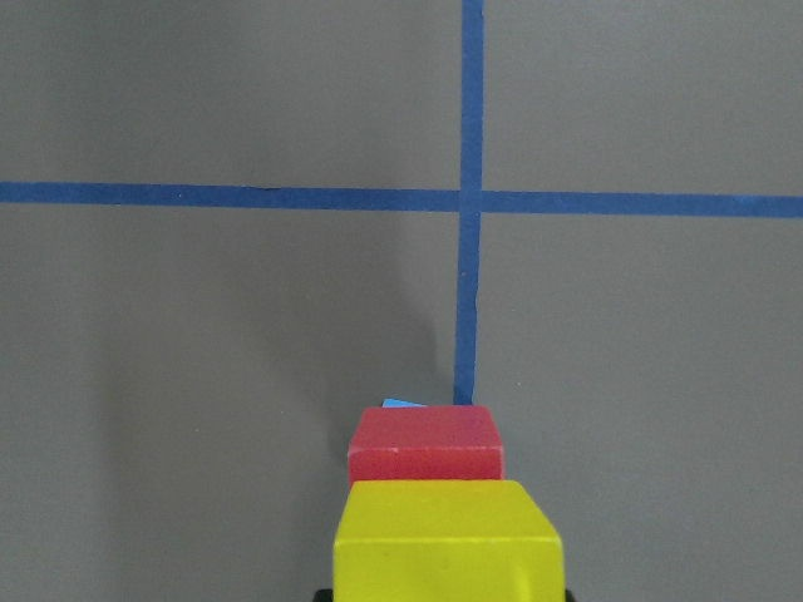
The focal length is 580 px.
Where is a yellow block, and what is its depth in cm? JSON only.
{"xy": [417, 539], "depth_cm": 14.0}
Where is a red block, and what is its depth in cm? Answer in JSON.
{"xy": [436, 442], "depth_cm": 19.2}
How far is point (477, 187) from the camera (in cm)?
27.0
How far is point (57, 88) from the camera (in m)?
0.272
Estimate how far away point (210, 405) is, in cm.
28.6
